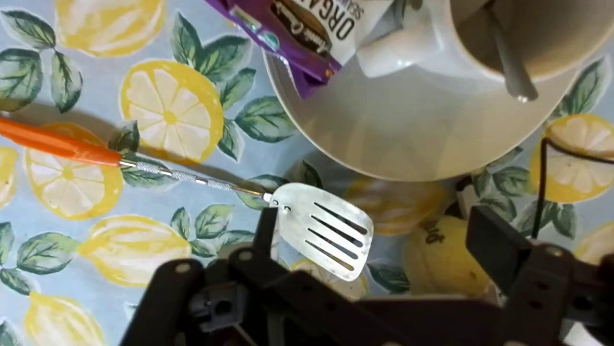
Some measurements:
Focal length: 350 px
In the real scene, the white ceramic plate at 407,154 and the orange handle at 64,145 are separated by 25.7cm, point to point.
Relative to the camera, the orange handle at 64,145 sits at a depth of 26.1cm.
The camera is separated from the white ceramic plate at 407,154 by 26.7cm.
